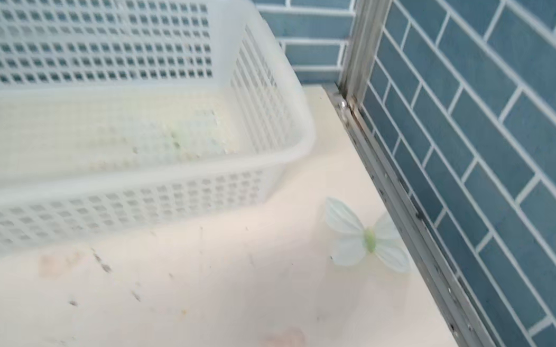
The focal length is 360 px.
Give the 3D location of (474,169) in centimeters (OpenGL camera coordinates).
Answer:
(21.3, 0.4, -35.2)

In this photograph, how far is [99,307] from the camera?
12.10 inches

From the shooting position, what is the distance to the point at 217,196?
1.082 ft

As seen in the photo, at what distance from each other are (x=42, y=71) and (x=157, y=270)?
0.855 feet

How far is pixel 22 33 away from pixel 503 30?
0.476 meters

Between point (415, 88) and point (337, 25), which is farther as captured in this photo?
point (337, 25)

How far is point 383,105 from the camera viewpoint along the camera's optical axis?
516 mm

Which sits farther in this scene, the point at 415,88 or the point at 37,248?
the point at 415,88

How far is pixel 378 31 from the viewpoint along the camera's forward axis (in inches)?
19.66

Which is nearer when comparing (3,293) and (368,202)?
(3,293)

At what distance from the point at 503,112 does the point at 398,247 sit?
166 mm

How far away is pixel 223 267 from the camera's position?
13.27 inches

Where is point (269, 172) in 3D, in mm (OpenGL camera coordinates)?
(-4, 0, -324)

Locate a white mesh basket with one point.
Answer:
(55,206)

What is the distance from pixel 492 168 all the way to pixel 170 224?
32.0 centimetres

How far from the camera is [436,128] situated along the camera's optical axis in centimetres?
40.6

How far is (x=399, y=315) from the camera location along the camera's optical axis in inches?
12.50

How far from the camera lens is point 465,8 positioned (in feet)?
1.132
